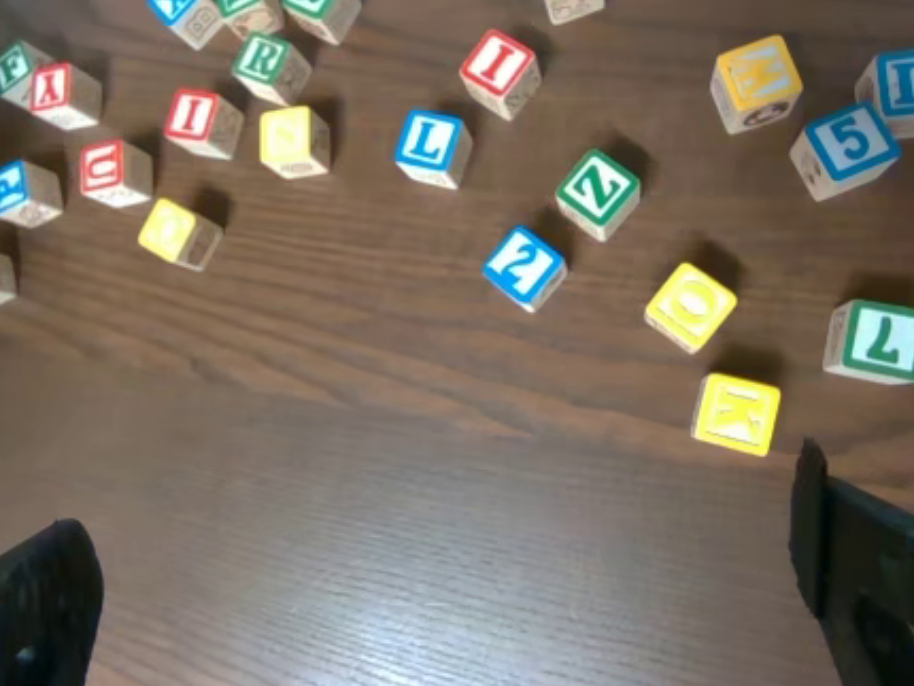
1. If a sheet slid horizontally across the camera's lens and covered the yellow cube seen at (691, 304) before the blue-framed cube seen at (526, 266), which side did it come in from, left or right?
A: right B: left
A: right
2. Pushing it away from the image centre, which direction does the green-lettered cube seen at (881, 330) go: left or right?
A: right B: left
A: right
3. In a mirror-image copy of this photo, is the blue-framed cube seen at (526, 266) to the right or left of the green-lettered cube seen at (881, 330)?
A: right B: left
A: right
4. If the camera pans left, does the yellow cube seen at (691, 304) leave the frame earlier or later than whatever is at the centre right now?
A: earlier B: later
A: earlier
